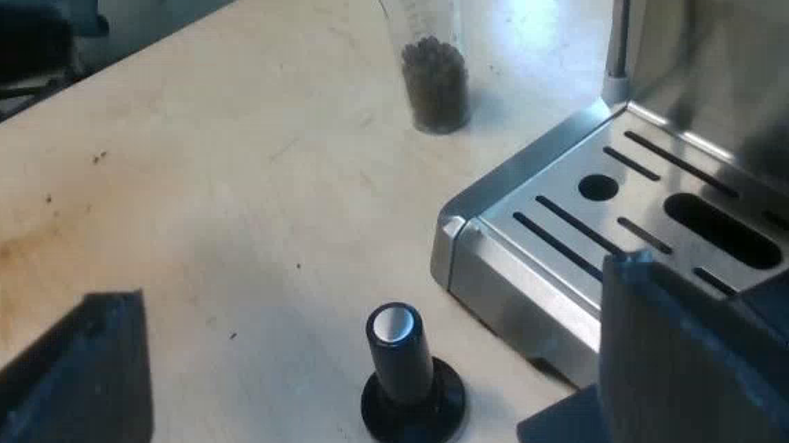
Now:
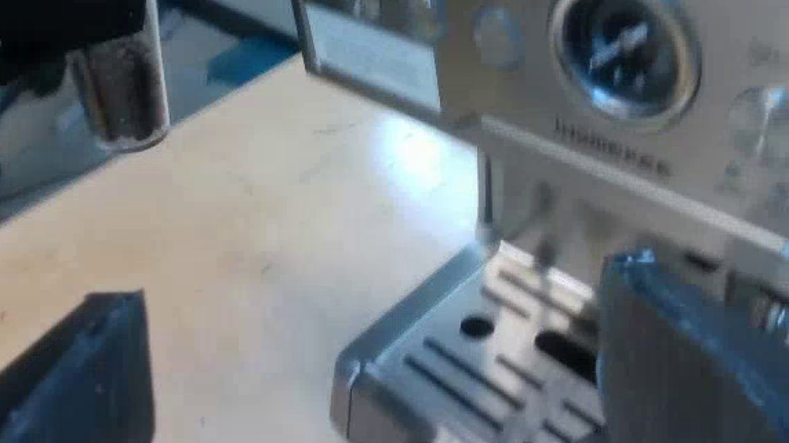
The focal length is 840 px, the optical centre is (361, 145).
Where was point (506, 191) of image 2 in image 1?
[642, 40]
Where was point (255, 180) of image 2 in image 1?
[360, 34]
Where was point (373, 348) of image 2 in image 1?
[479, 203]
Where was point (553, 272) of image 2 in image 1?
[689, 136]
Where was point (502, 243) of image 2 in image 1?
[631, 104]
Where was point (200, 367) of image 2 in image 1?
[298, 216]
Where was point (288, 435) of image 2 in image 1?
[386, 287]
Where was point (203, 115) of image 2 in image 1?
out of view
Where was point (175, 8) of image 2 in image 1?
out of view
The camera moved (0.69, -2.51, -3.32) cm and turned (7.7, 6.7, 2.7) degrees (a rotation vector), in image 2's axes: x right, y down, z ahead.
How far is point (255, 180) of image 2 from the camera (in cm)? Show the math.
In image 1: (360, 34)
Lens distortion: small
Corrected for the turn = (360, 34) rotated by (-7.7, -6.7, -2.7) degrees = (259, 150)
Parallax in y = 150 − 180 = -30 px
Pixels from centre = 150 − 145 = 5 px
Depth = (focal length × move down − pixels from centre × move ahead) ÷ parallax = (840 × (-2.51) − 5 × (-3.32)) ÷ (-30) = (-2108.4 − (-16.6)) ÷ (-30) = -2091.8 ÷ (-30) = 69.7 cm
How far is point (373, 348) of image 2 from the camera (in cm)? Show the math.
In image 1: (479, 203)
Lens distortion: small
Corrected for the turn = (479, 203) rotated by (-7.7, -6.7, -2.7) degrees = (386, 314)
Parallax in y = 314 − 348 = -34 px
Pixels from centre = 314 − 145 = 169 px
Depth = (focal length × move down − pixels from centre × move ahead) ÷ parallax = (840 × (-2.51) − 169 × (-3.32)) ÷ (-34) = (-2108.4 − (-561.08)) ÷ (-34) = -1547.32 ÷ (-34) = 45.5 cm
